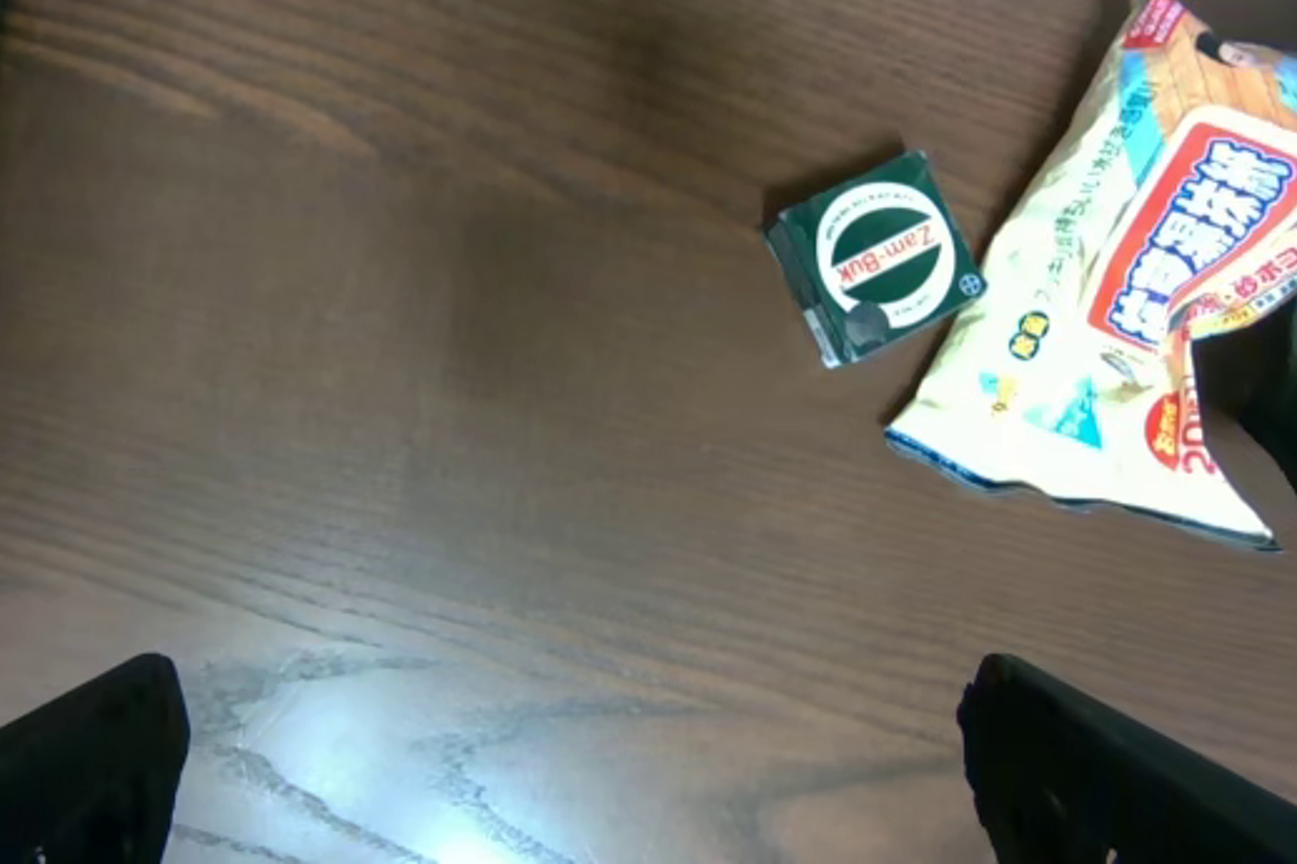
What's the actual width across the teal packet?
6.6 cm
From this vantage point, how far off is the teal packet?
30.4 cm
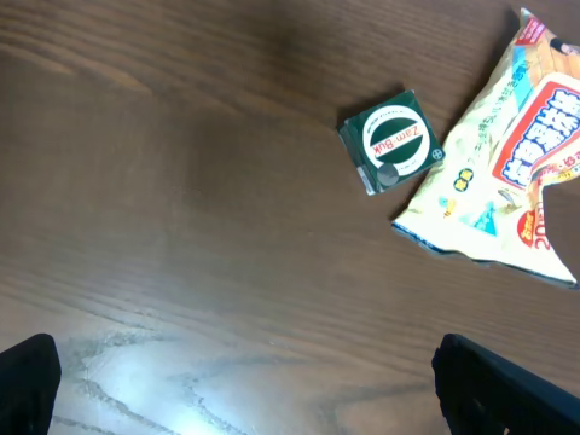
What's the actual width across the green packet?
6.6 cm
From this vantage point, how far off is the snack bag at 539,128?
28.4 cm
